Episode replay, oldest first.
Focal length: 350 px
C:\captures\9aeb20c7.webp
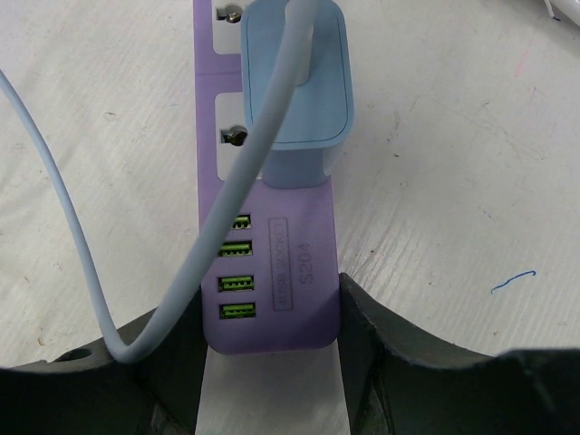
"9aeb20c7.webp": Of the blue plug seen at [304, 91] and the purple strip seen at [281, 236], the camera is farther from the purple strip.
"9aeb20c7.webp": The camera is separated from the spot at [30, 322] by 5.7 inches.
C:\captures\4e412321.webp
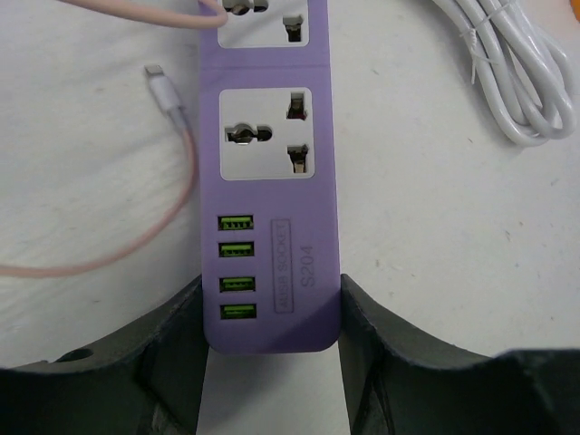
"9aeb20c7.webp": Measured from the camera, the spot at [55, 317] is 5.7 inches away.
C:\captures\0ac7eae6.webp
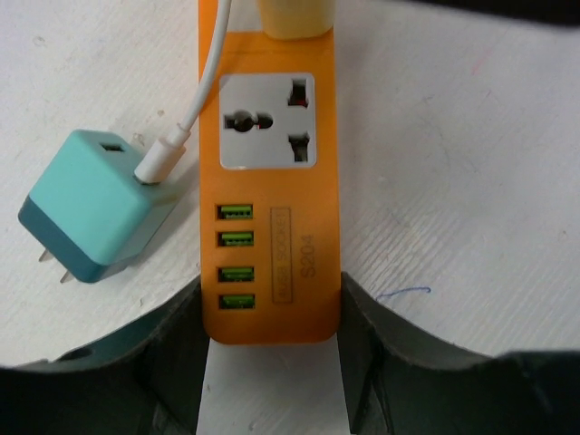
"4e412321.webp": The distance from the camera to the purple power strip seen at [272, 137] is 5.0 inches.
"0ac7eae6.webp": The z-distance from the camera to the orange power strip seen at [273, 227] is 4.7 inches.
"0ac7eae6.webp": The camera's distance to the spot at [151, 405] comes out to 3.1 inches.
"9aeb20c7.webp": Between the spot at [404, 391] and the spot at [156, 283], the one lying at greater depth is the spot at [156, 283].
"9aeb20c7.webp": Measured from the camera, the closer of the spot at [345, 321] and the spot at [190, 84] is the spot at [345, 321].
